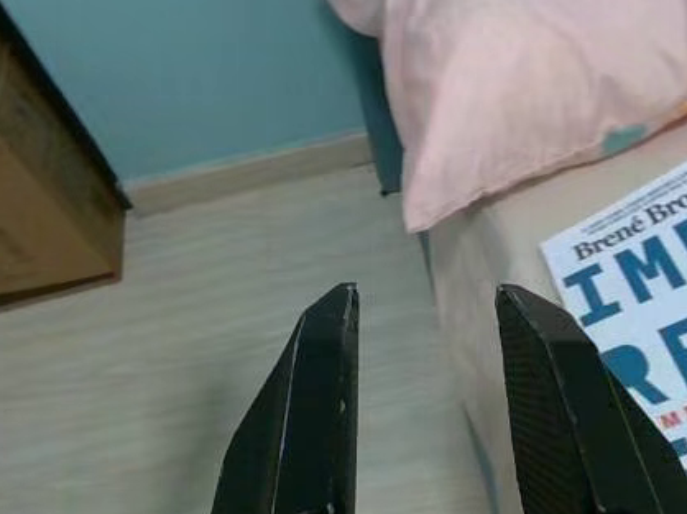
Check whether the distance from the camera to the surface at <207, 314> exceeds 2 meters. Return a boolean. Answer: false
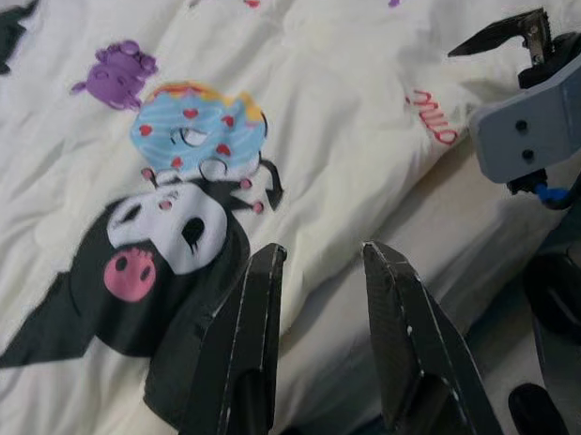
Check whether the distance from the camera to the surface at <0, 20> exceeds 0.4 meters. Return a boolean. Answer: true
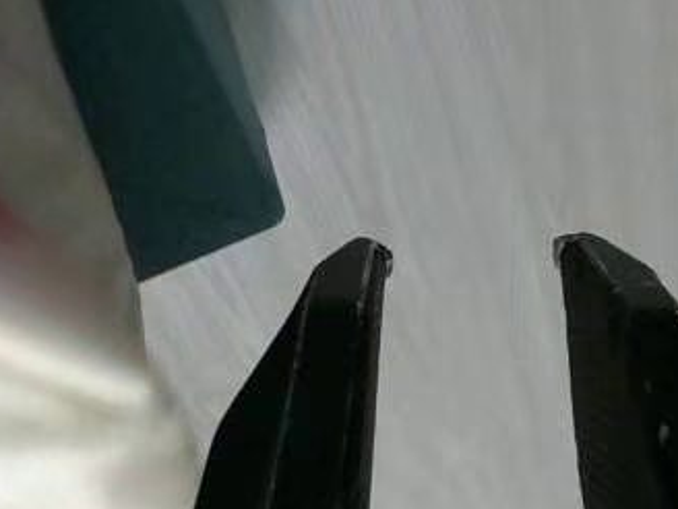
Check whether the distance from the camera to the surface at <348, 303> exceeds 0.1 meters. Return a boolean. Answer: false
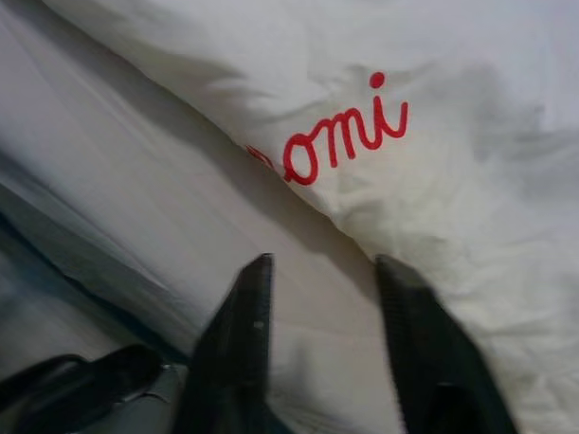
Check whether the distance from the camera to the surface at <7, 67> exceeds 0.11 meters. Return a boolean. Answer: true
